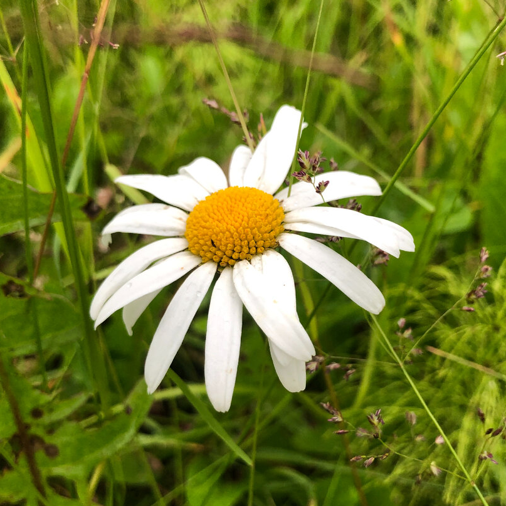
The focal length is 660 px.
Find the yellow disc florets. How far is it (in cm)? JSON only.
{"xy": [234, 225], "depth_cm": 11.0}
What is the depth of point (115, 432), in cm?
12.5
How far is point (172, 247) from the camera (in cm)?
11.7
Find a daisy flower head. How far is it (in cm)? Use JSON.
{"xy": [241, 255], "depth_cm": 11.0}
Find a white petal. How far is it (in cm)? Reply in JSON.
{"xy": [222, 342], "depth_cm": 10.4}
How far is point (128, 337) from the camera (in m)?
0.160
